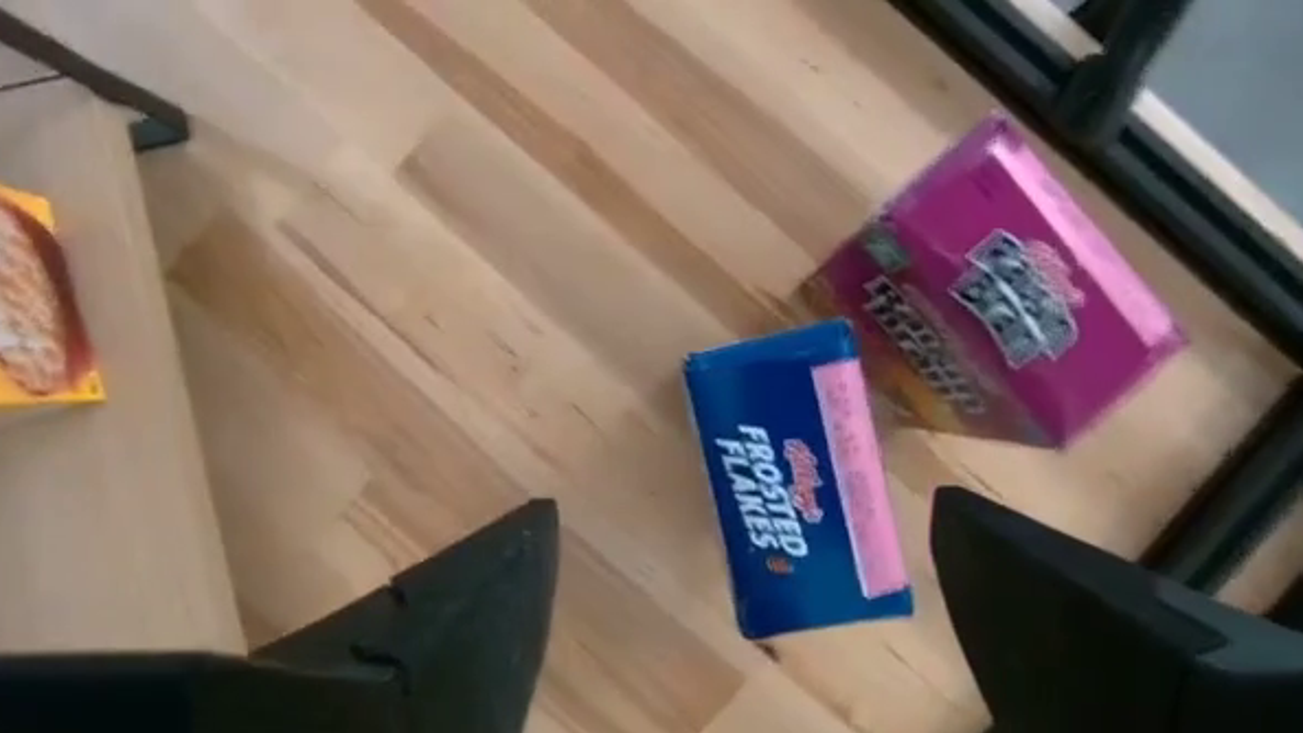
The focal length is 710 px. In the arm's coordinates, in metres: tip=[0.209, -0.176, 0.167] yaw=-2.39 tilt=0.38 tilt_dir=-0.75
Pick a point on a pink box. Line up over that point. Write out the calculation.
Pink box: pixel (999, 286)
Spot straight below the gripper: (738, 481)
Gap right in the image ~ 0.060 m
Gap up in the image ~ 0.044 m
Image right, in the arm's axes = (cos(yaw), sin(yaw)) = (cos(-2.39), sin(-2.39)) = (-0.731, -0.683)
Image up, in the arm's axes = (-sin(yaw), cos(yaw)) = (0.683, -0.731)
Move = gap right * image right + gap up * image up = 0.060 * (-0.731, -0.683) + 0.044 * (0.683, -0.731) = (-0.014, -0.073) m
Target = tip + move = (0.209, -0.176) + (-0.014, -0.073) = (0.195, -0.249) m
Distance to move = sqrt((-0.014)**2 + (-0.073)**2) = 0.074 m
Lined up before the move (within 0.02 m)? 0.074 >= 0.02, so no
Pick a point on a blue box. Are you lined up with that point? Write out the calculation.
Blue box: pixel (801, 505)
Spot straight below the gripper: (738, 481)
Gap right in the image ~ 0.015 m
Gap up in the image ~ -0.006 m
Image right, in the arm's axes = (cos(yaw), sin(yaw)) = (cos(-2.39), sin(-2.39)) = (-0.731, -0.683)
Image up, in the arm's axes = (-sin(yaw), cos(yaw)) = (0.683, -0.731)
Move = gap right * image right + gap up * image up = 0.015 * (-0.731, -0.683) + (-0.006) * (0.683, -0.731) = (-0.015, -0.006) m
Target = tip + move = (0.209, -0.176) + (-0.015, -0.006) = (0.194, -0.182) m
Distance to move = sqrt((-0.015)**2 + (-0.006)**2) = 0.016 m
Lined up (within 0.02 m)? 0.016 < 0.02, so yes
